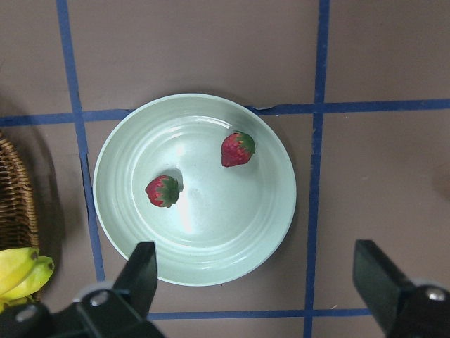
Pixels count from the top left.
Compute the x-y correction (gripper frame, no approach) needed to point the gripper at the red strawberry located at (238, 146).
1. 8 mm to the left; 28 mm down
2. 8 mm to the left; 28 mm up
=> 2. 8 mm to the left; 28 mm up
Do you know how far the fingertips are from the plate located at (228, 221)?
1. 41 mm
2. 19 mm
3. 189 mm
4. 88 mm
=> 3. 189 mm
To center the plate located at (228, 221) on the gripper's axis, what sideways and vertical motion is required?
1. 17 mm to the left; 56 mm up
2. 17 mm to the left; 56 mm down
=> 2. 17 mm to the left; 56 mm down
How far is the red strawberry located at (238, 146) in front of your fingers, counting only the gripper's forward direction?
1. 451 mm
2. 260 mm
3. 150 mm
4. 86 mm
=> 3. 150 mm
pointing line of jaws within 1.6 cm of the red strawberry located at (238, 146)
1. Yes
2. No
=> 2. No
